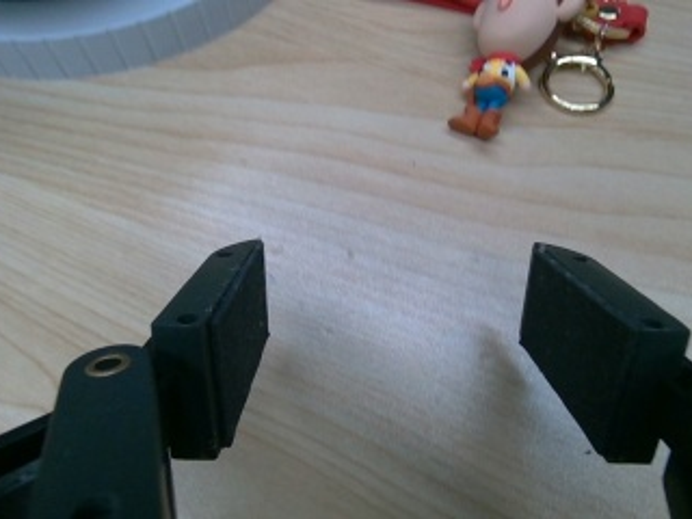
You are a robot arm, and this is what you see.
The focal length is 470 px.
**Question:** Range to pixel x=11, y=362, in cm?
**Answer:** 11.7 centimeters

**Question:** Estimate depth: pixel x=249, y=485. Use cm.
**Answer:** 10.1 centimeters

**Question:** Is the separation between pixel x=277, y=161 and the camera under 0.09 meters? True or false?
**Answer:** false

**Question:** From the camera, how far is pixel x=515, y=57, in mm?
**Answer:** 142 millimeters

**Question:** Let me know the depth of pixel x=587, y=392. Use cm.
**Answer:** 7.6 centimeters

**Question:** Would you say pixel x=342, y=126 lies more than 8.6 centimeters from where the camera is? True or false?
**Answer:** true

